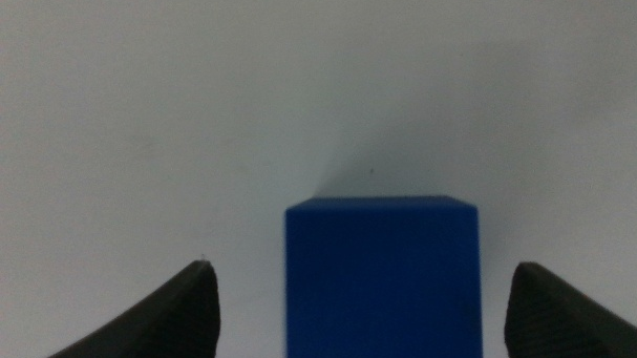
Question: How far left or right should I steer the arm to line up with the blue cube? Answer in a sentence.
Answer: It comes to 0.7 cm to the right.

